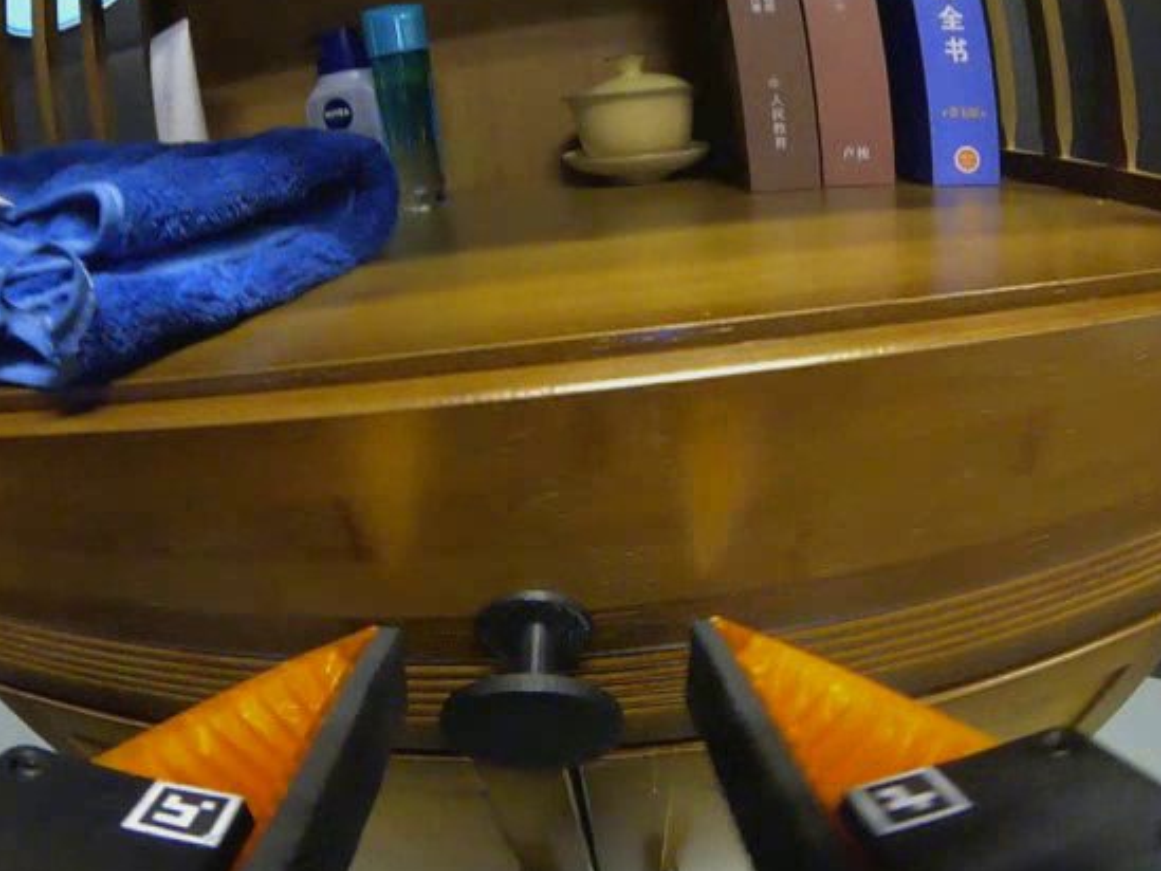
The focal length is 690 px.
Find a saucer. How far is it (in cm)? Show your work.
Location: (635, 163)
Edges: (572, 166), (697, 160)
Apparent span = sqrt((697 - 572)^2 + (166 - 160)^2) = 125 px
True span: about 7.0 cm
Distance = focal length * true span / apparent span = 690 * 7.0 / 125 = 38.6 cm
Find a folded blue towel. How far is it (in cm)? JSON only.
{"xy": [123, 252], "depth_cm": 16.6}
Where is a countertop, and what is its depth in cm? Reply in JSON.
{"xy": [779, 263], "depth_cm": 17.4}
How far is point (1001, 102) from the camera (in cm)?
28.2
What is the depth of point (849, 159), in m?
0.297
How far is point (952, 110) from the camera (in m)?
0.266
